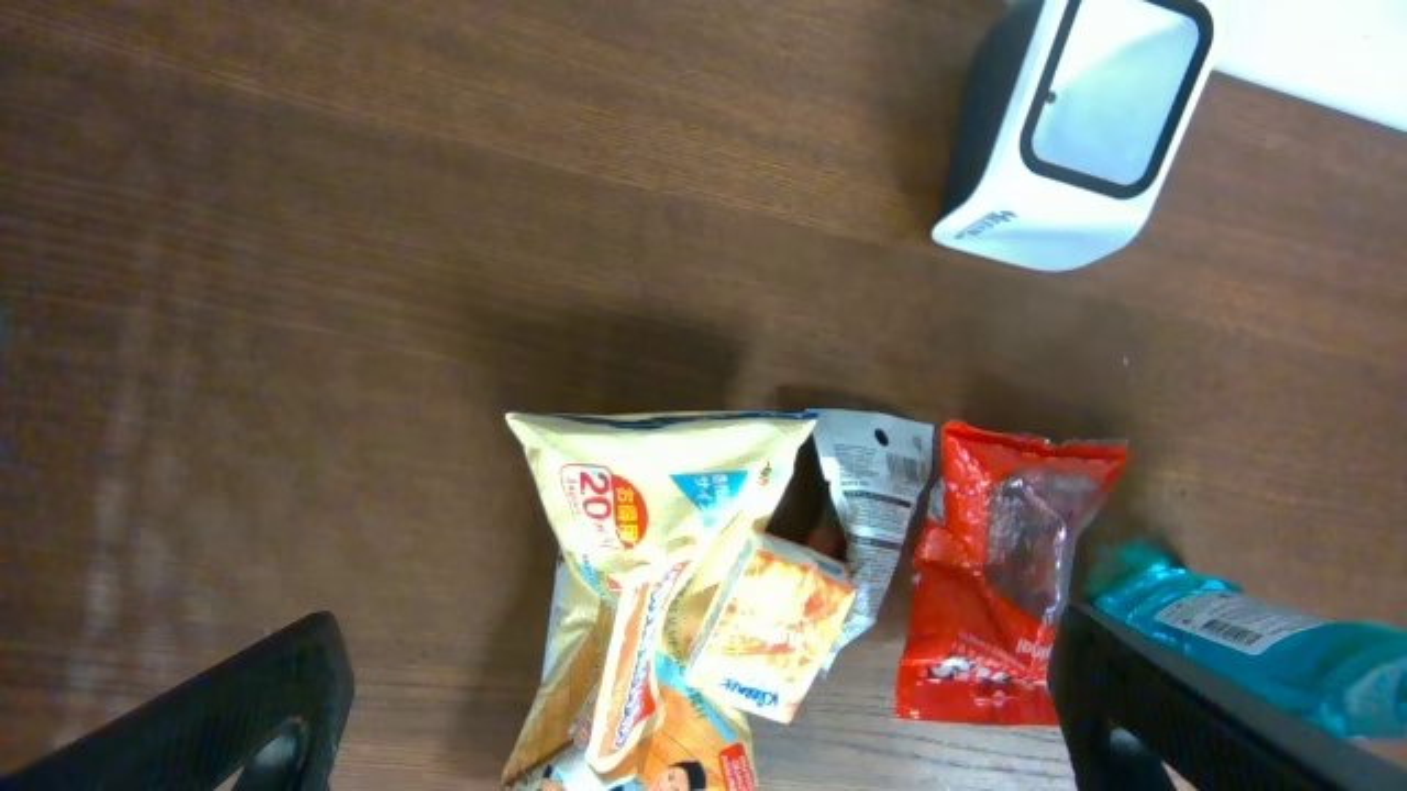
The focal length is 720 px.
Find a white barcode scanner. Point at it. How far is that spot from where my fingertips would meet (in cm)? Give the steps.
Where the fingertips would meet: pixel (697, 649), depth ≈ 9.5 cm
White barcode scanner: pixel (1087, 78), depth ≈ 31.6 cm
Ahead = object depth - fingertip depth = 31.6 - 9.5 = 22.1 cm
Right of the fingertips ≈ 17.1 cm
Down from the fingertips ≈ -17.6 cm
Total distance = √(ahead² + right² + down²) = √(22.1² + 17.1² + (-17.6)²) = 33.0 cm
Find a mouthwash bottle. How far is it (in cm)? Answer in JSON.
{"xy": [1322, 666], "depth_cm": 28.9}
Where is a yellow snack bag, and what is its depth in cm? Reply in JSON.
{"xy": [770, 636], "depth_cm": 31.2}
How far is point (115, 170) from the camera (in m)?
0.31
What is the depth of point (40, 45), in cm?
30.1
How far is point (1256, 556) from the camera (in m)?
0.43
